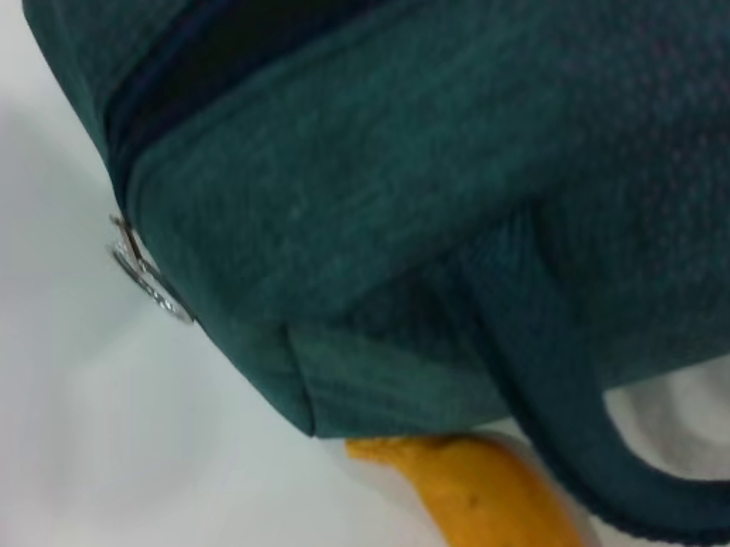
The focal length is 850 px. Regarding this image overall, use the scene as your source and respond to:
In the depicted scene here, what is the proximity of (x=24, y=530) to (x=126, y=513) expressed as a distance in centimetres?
4.5

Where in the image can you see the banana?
(502, 516)

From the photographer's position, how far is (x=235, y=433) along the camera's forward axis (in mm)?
327

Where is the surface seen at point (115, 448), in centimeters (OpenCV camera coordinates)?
(-9.8, 6.9, 34.2)

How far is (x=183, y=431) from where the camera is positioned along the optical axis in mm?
335

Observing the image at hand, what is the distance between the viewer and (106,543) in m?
0.34

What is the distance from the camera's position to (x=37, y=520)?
13.65 inches

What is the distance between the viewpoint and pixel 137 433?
0.34 m

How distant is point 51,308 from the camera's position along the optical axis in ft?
1.17

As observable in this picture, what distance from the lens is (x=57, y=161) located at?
35.7 centimetres

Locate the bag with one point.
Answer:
(488, 101)

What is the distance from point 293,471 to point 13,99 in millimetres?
194

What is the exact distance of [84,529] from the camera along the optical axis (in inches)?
13.38

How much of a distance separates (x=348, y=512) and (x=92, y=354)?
124 mm

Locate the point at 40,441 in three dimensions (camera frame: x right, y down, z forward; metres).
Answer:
(-0.130, 0.068, 0.351)

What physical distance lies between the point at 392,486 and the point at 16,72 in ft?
0.76
